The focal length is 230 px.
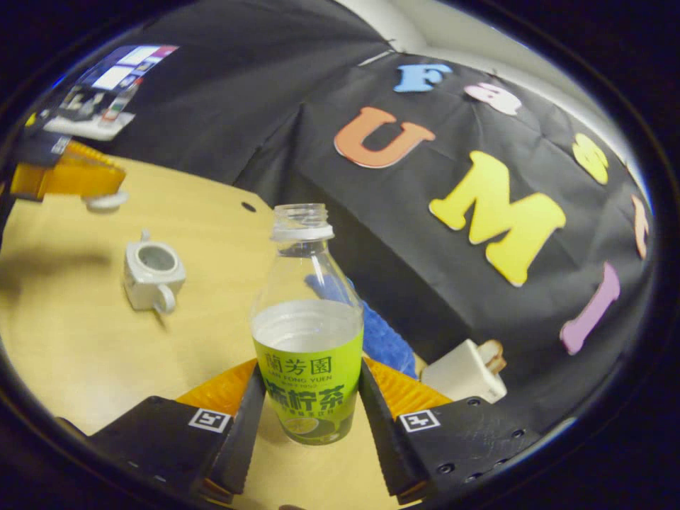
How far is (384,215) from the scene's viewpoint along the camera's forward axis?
0.68 metres

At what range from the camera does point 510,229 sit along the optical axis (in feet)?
1.66

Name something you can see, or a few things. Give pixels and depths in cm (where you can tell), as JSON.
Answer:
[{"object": "open white ceramic teapot", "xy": [152, 274], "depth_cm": 18.0}, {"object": "uncapped clear green-labelled water bottle", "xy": [307, 340]}, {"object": "white lid", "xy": [105, 201]}]

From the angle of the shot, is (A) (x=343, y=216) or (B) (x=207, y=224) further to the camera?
(A) (x=343, y=216)

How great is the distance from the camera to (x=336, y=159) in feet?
2.62

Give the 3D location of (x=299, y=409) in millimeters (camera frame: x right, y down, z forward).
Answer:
(-19, 93, 93)

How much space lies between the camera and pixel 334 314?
3.75 inches

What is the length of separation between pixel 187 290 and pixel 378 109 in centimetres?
101.0

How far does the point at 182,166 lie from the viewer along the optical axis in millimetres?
780

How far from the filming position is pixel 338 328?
0.09 metres

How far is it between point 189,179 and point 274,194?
0.37 meters

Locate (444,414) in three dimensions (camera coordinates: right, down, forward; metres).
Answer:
(0.043, 0.067, 0.059)

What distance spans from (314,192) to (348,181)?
0.13 m

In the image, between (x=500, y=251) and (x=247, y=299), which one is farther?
(x=500, y=251)

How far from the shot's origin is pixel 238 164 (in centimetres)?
98.9

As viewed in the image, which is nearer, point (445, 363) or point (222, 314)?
point (222, 314)

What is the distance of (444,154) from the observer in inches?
25.11

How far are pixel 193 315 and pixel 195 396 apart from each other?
0.691 ft
